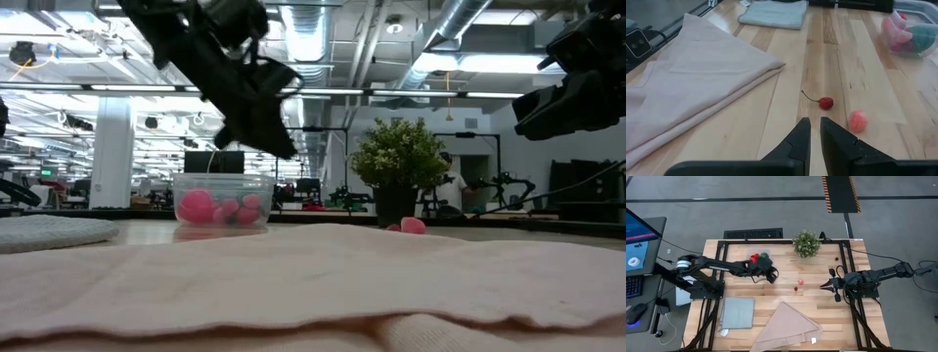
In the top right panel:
left/right distance from the fingertips to the cherry at pixel (825, 103)
Report lengths in centimetres.

3.2 to the right

how far do I still have to push forward to be even with the cherry at pixel (825, 103)
Report lengths in centimetres. Number only.

15.6

